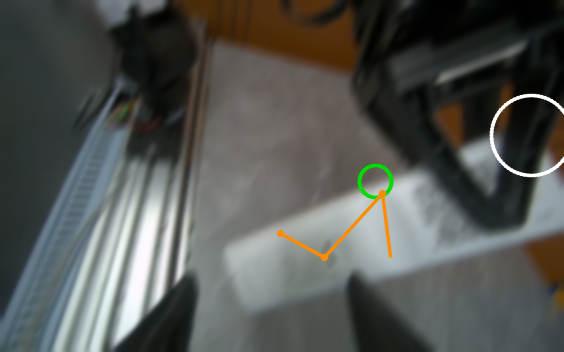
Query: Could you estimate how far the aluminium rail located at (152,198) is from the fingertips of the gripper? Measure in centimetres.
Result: 24.6 cm
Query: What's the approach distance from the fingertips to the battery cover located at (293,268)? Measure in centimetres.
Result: 2.0 cm
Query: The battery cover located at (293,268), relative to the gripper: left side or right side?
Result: right
